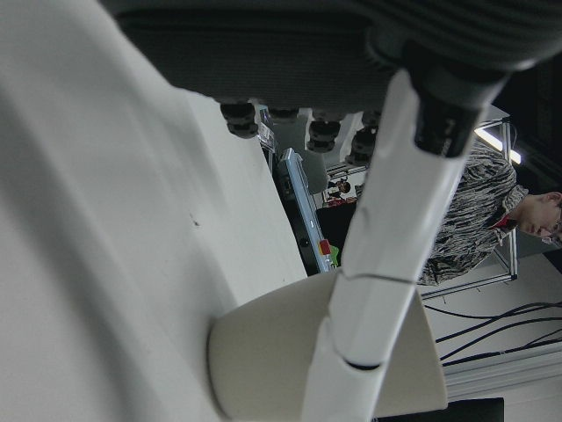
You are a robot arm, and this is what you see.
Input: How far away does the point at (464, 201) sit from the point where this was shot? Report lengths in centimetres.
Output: roughly 151.2 centimetres
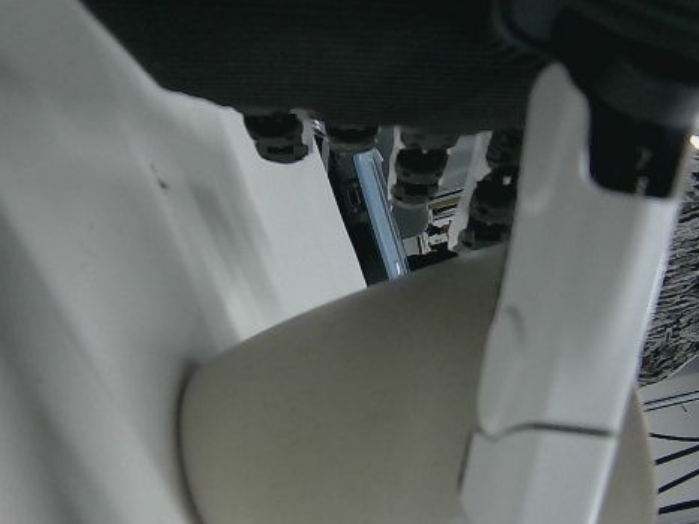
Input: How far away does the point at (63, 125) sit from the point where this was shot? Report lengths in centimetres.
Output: roughly 16.1 centimetres
